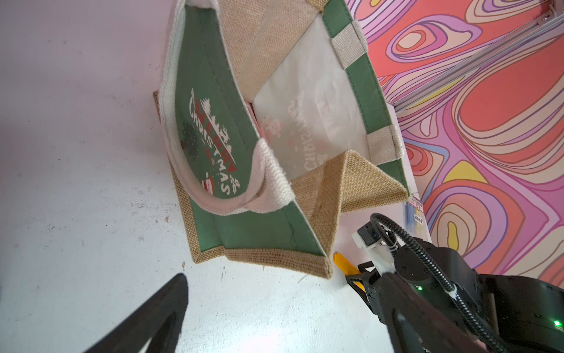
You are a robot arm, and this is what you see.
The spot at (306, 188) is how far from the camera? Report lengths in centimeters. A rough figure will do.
Maybe 19 centimeters.
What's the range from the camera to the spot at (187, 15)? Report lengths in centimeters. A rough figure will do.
The camera is 14 centimeters from the spot at (187, 15).
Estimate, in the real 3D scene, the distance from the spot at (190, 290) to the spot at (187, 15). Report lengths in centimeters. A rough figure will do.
That's roughly 29 centimeters.
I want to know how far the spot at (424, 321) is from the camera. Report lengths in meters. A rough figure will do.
It's about 0.07 meters away.
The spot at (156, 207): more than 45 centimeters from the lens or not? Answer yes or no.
no
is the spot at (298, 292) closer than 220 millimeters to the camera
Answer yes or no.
no
